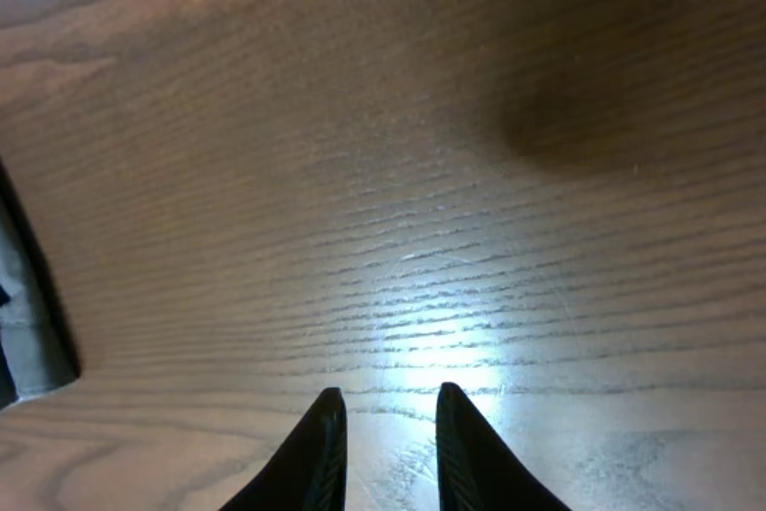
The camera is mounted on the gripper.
* **the grey cloth at (x=3, y=361) axial distance ahead of gripper:** 12.7 centimetres
* **the grey cloth at (x=3, y=361) left/right of gripper:** left
